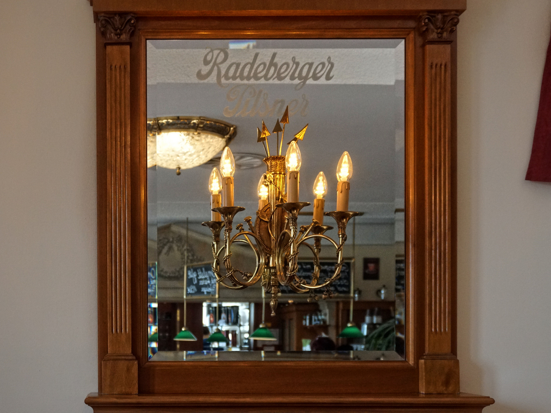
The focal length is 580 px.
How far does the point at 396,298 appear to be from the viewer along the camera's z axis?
169cm

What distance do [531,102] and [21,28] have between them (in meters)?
1.55

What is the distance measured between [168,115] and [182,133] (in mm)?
70

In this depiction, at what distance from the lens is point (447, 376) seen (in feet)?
5.41

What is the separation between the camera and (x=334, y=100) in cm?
170

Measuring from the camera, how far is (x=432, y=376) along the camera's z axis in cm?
165

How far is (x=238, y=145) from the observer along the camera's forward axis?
169 centimetres

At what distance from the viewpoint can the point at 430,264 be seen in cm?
168

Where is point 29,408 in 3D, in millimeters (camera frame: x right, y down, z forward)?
(-716, 587, 1663)

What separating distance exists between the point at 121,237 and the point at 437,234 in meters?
0.91

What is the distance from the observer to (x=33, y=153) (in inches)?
66.6

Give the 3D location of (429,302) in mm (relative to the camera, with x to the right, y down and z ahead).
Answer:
(444, 277, 1673)

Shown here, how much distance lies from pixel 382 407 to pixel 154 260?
2.52ft

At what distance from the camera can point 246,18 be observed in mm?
1712

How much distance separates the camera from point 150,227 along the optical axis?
5.50 feet

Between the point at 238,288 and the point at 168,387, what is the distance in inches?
13.6

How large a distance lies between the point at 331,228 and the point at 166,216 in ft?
1.58

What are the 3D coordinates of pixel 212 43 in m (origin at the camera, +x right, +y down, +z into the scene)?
(-0.19, -0.49, 1.71)
